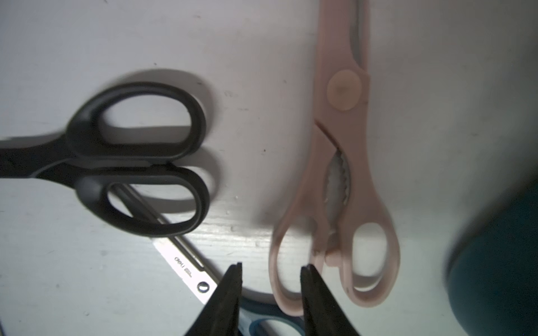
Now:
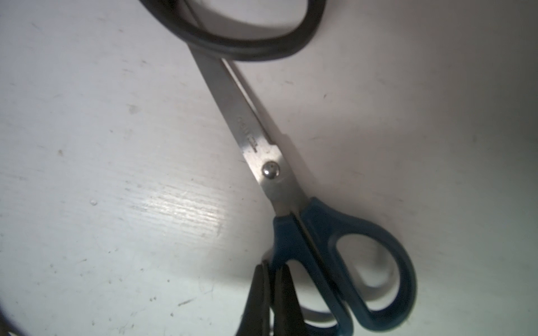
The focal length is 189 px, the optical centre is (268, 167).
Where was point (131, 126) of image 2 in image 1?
[105, 262]
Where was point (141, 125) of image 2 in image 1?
[112, 261]
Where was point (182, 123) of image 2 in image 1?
[138, 256]
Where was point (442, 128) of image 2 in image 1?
[309, 235]
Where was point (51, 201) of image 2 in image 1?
[60, 313]
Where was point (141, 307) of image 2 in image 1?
out of view
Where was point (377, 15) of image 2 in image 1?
[247, 181]
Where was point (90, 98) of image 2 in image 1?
[76, 251]
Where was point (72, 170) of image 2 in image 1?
[72, 293]
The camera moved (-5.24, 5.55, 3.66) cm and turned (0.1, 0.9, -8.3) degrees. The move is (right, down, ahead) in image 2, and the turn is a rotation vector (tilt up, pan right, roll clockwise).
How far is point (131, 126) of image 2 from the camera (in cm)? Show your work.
In image 1: (105, 262)
Lens distortion: small
Corrected for the turn = (105, 262) rotated by (-0.1, -0.9, 8.3) degrees = (87, 239)
Shift in y = 239 - 126 = 113 px
Pixels from centre = 239 - 167 = 72 px
Depth = (focal length * move down - pixels from centre * move ahead) / shift = (189 * 5.55 - 72 * 3.66) / 113 = (1048.95 - 263.52) / 113 = 785.43 / 113 = 7.0 cm
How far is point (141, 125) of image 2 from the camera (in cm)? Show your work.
In image 1: (112, 261)
Lens distortion: small, but non-square pixels can throw off triangulation
Depth ≈ 7.7 cm
